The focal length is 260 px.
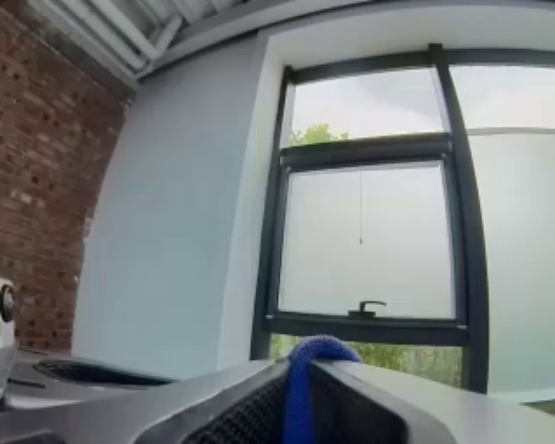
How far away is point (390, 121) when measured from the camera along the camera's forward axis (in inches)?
50.09

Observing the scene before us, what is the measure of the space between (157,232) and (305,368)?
50.15 inches

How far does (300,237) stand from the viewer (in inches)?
51.21

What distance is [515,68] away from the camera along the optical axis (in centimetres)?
104.8

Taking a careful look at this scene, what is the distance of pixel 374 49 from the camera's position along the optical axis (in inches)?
53.64

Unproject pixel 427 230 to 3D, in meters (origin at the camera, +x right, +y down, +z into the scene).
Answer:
(0.666, 0.034, 1.056)

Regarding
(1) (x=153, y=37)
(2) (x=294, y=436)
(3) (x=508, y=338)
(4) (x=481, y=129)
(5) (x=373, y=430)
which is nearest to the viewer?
(5) (x=373, y=430)

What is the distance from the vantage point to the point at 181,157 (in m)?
1.32

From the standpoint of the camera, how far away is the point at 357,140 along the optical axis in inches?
49.00

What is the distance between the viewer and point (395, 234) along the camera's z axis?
3.643 feet

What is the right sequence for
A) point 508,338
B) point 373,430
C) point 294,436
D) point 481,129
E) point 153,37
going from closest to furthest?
point 373,430 → point 294,436 → point 508,338 → point 481,129 → point 153,37

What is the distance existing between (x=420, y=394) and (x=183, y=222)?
3.944 feet

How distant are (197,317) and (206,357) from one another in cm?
15.9

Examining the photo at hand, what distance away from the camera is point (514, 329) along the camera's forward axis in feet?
2.43

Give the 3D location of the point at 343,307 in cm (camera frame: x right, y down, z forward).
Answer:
(29.3, 38.3, 110.9)

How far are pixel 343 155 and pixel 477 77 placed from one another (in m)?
0.93

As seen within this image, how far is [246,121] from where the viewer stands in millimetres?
1207

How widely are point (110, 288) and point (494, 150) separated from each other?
206.4 centimetres

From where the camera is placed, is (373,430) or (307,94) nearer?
(373,430)

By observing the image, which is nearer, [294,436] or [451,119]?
[294,436]

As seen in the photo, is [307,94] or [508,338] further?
[307,94]

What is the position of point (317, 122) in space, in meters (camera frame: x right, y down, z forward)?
(0.224, -0.577, 1.459)

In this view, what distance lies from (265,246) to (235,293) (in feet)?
0.96
